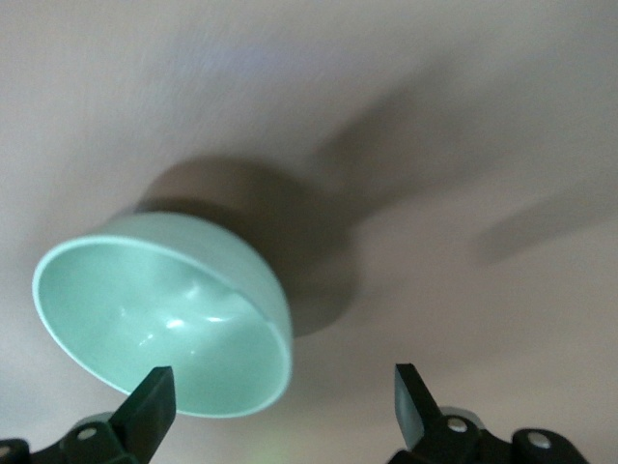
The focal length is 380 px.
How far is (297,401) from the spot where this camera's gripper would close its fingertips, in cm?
16.5

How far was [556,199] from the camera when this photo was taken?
0.559ft

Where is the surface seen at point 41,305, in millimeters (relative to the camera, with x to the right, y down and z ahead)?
(-142, 38, 194)

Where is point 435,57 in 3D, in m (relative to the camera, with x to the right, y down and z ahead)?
(0.049, -0.069, 0.146)

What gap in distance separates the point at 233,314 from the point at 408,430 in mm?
142

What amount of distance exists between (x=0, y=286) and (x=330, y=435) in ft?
0.97

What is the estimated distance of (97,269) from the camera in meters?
0.21

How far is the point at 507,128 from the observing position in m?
0.16

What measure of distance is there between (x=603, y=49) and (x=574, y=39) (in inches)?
0.46

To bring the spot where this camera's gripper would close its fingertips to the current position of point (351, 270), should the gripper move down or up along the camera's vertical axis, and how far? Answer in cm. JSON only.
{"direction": "up", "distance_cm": 3.9}

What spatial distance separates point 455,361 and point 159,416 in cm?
18.9

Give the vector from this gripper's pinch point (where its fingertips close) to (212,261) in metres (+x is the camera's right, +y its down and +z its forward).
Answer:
(-0.033, -0.047, 0.004)

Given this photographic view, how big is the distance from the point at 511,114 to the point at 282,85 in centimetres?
9.7

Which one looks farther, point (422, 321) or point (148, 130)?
point (422, 321)

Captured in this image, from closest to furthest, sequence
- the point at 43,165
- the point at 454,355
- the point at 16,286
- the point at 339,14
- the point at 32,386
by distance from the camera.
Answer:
the point at 339,14 → the point at 43,165 → the point at 454,355 → the point at 16,286 → the point at 32,386

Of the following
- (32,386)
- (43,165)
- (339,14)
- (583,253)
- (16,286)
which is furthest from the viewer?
(32,386)

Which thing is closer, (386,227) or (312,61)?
(312,61)

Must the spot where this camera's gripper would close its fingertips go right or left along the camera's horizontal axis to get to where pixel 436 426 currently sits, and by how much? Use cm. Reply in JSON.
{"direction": "right", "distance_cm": 4.7}

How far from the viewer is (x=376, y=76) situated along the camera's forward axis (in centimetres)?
15.4

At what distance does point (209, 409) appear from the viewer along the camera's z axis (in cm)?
22.9

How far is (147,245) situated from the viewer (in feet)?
0.52

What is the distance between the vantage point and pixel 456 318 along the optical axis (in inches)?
8.84

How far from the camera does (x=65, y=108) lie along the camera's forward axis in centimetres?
18.8

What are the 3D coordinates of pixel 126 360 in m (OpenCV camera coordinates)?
(-0.119, 0.081, 0.238)

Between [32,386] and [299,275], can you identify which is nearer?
[299,275]

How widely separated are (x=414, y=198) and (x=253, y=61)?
97 mm

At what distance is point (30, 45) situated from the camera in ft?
0.56
